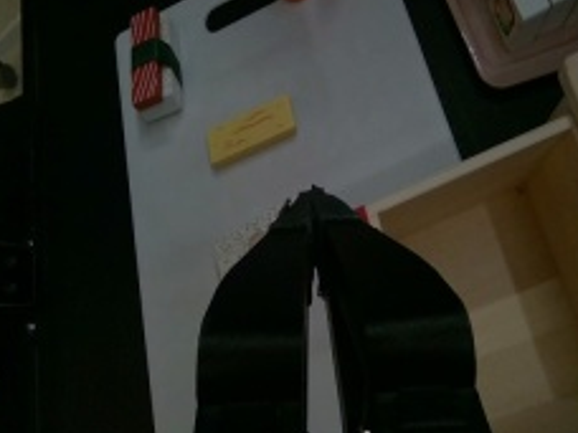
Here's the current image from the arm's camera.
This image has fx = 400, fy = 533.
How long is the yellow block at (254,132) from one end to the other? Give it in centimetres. ~7.7 centimetres.
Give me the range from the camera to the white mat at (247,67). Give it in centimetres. ~37.0 centimetres.
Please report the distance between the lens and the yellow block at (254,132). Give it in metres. ~0.335 metres.
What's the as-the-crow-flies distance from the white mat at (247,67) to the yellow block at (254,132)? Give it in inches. ~2.4 inches.
